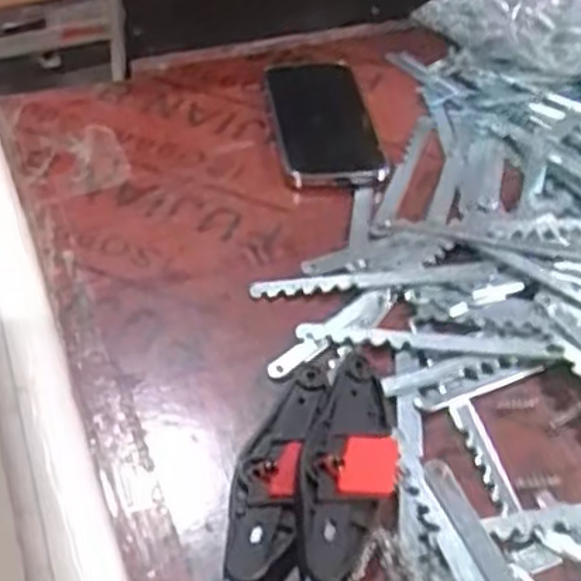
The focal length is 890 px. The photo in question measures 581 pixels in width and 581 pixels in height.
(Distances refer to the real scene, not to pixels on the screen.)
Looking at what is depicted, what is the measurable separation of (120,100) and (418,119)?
228mm

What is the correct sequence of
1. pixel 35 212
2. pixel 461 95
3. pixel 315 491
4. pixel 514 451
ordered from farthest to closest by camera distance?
pixel 461 95, pixel 35 212, pixel 514 451, pixel 315 491

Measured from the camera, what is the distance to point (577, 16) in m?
0.687

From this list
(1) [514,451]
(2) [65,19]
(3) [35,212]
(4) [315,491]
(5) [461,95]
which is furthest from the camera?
(2) [65,19]

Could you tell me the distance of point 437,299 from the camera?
0.530 metres

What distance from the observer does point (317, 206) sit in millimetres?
596

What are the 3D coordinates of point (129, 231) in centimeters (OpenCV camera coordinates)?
(-10.5, -3.8, 57.0)

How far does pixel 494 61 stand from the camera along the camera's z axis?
69.5 centimetres

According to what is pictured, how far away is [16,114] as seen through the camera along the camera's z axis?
2.136ft

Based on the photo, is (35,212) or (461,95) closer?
(35,212)

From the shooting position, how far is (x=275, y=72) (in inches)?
27.55

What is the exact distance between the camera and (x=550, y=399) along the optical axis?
0.488 m

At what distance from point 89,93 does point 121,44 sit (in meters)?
0.054

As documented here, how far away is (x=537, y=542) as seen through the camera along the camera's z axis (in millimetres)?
425

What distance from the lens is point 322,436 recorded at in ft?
1.435

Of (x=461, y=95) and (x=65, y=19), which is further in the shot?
(x=65, y=19)

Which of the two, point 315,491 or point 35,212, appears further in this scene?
point 35,212

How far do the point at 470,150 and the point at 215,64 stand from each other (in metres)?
0.218

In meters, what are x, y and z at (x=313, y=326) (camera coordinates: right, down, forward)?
(0.013, 0.020, 0.510)

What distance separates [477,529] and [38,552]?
8.03 inches

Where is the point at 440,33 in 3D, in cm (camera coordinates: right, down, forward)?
(11.9, -20.6, 71.6)

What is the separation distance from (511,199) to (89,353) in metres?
0.305

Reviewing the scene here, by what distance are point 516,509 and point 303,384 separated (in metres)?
0.121
